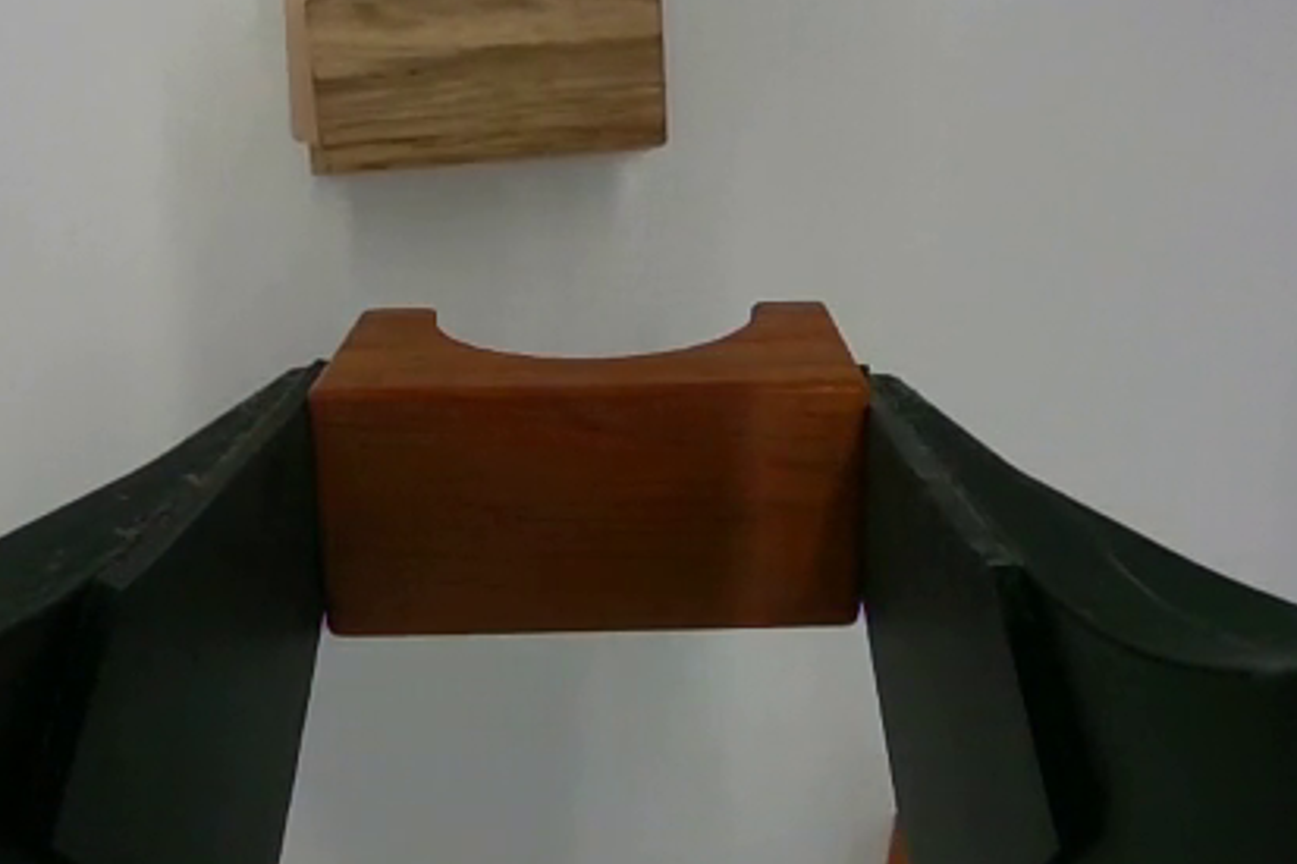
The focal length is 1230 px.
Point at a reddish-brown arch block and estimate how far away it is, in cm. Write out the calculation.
Position in the image: (676, 488)
Edge pixels: (319, 474), (859, 465)
Apparent size = √((859 - 319)² + (474 - 465)²) = 540 px
True size ≈ 5.7 cm
Depth = focal length · true size / apparent size = 1230 · 5.7 / 540 = 13.0 cm
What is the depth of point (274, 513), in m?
0.120
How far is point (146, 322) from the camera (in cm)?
27.9
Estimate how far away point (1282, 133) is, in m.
0.317
